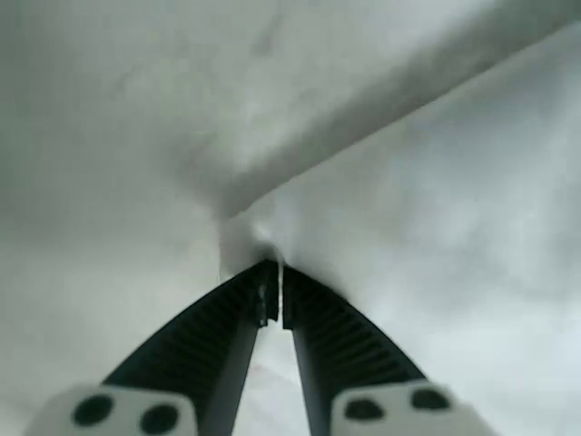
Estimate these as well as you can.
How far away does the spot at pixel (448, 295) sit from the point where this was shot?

13.4 cm

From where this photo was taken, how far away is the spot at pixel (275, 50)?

9.8 cm

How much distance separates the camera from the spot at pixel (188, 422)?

7.0 cm

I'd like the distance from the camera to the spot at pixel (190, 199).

12.1 cm

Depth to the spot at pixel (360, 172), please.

11.5 cm

